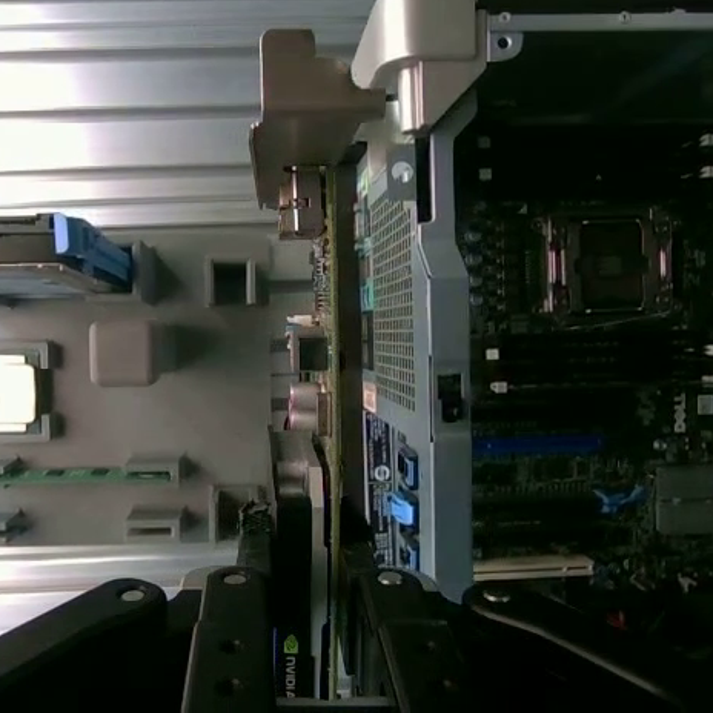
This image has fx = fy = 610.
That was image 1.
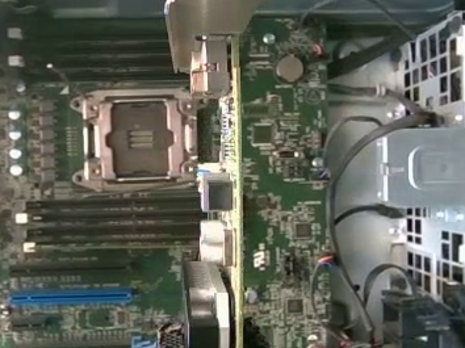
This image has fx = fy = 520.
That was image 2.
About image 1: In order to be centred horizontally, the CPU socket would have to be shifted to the left.
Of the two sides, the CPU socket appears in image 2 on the left.
